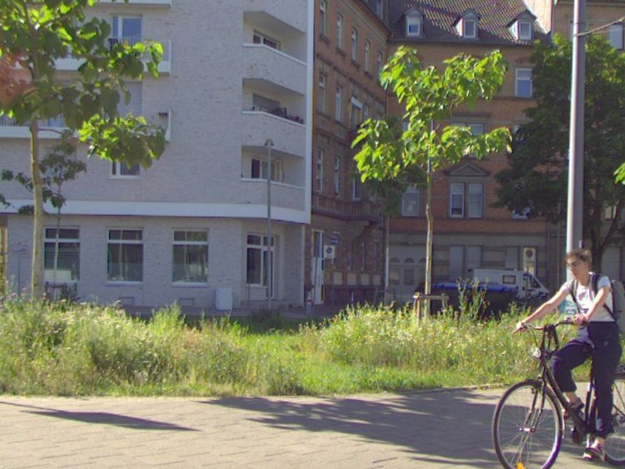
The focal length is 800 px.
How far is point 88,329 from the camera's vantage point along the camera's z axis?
1003cm

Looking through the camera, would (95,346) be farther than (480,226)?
No

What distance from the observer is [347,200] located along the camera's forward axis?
141ft

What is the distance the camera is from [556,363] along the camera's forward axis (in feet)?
19.8

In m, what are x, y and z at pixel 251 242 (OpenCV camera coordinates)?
(-2.78, 0.40, 36.16)

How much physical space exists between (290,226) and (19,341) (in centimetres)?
2897

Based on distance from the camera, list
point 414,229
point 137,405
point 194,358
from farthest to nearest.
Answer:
point 414,229, point 194,358, point 137,405

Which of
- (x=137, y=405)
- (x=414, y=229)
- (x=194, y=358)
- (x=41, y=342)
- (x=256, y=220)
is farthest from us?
(x=414, y=229)

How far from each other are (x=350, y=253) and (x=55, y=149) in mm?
22956

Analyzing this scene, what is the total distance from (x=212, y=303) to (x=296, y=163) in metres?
7.72

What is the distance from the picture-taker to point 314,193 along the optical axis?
127 ft

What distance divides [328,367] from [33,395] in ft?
15.5

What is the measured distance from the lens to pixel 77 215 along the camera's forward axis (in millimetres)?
34131

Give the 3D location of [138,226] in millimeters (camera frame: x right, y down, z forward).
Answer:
(-7536, -354, 34509)

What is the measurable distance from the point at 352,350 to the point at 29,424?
22.4 feet

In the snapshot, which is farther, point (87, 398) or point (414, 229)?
point (414, 229)

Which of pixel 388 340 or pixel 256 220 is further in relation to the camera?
pixel 256 220

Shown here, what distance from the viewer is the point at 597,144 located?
114 feet

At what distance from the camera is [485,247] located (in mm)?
50594

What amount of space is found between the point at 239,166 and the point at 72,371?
83.3 ft

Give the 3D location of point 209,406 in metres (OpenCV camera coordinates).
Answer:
(-1.04, 1.66, 7.94)

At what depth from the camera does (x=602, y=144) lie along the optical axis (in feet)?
115

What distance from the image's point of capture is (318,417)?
7659 mm
